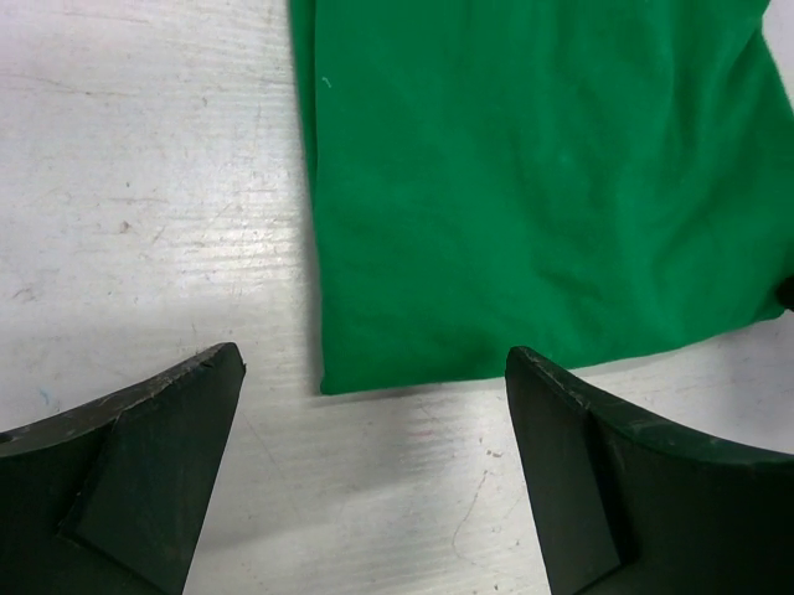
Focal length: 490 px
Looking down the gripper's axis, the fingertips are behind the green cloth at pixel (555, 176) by 3.0 in.
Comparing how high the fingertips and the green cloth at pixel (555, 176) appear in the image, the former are lower.
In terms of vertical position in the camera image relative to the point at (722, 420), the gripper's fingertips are further up.
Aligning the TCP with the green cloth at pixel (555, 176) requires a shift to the right.
